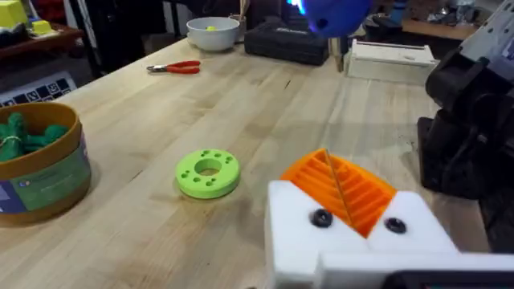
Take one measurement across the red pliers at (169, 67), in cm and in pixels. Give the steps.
True span ≈ 12.6 cm
Edge pixels: (148, 67), (198, 67)
Apparent span = 198 - 148 = 50 px
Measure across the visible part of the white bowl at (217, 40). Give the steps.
True span ≈ 13.7 cm
Edge pixels: (188, 34), (237, 34)
Apparent span = 237 - 188 = 49 px
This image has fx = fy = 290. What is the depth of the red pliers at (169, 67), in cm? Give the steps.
Distance from the camera = focal length × true span / apparent span = 290 × 12.6 / 50 = 73.1 cm
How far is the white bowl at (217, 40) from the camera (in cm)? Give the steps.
Distance from the camera = focal length × true span / apparent span = 290 × 13.7 / 49 = 81.1 cm
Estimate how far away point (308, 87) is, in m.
0.670
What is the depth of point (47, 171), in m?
0.320
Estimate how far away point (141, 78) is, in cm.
70.0
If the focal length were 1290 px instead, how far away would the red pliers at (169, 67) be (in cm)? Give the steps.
Distance from the camera = focal length × true span / apparent span = 1290 × 12.6 / 50 = 325.1 cm
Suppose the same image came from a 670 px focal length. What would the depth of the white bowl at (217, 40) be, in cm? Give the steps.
Distance from the camera = focal length × true span / apparent span = 670 × 13.7 / 49 = 187.3 cm
